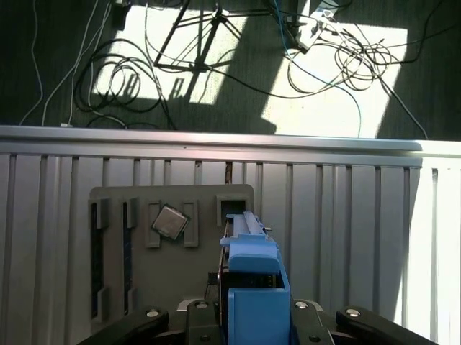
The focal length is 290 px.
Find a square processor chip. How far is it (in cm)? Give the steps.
Location: (169, 222)
Edges: (157, 215), (183, 230)
Apparent size = √((183 - 157)² + (230 - 215)²) = 30 px
True size ≈ 3.7 cm
Depth = focal length · true size / apparent size = 290 · 3.7 / 30 = 35.8 cm
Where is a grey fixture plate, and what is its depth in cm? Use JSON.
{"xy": [123, 288], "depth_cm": 33.7}
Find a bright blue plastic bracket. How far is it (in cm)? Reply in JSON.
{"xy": [253, 292], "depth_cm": 10.3}
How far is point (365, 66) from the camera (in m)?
1.247
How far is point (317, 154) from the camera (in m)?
0.377
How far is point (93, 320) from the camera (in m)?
0.332
